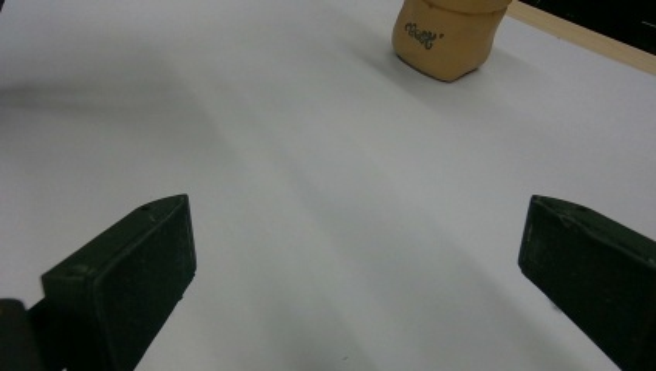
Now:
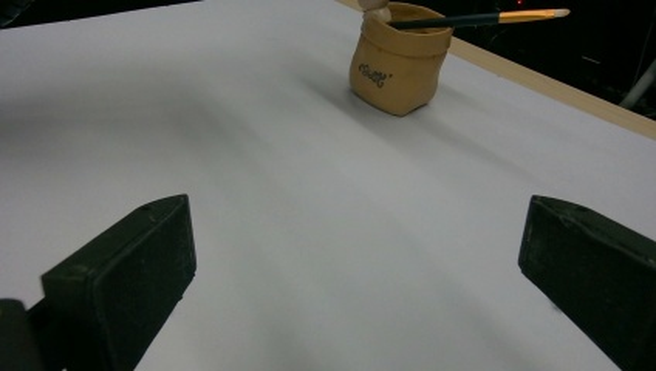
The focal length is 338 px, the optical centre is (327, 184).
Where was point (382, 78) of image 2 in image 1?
[432, 38]
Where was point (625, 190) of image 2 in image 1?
out of view
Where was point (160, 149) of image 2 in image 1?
[196, 112]
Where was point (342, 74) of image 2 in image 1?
[384, 37]
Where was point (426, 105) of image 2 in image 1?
[476, 70]
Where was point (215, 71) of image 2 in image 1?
[250, 32]
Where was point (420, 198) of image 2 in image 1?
[469, 171]
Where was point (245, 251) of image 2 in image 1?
[284, 219]
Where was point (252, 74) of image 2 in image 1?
[289, 36]
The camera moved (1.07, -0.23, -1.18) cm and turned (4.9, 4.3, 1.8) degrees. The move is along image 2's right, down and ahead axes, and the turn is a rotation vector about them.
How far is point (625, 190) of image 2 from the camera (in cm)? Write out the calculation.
Same point in image 1: out of view, so can't triangulate
Depth ≈ 25.1 cm
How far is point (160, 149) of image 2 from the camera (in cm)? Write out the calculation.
Same point in image 1: (196, 112)
Lens distortion: small
With the camera's turn undone = (196, 112) rotated by (-4.9, -4.3, -1.8) degrees = (166, 145)
Parallax in x = 166 - 160 = 6 px, too small to triangulate
Depth ≈ 26.5 cm
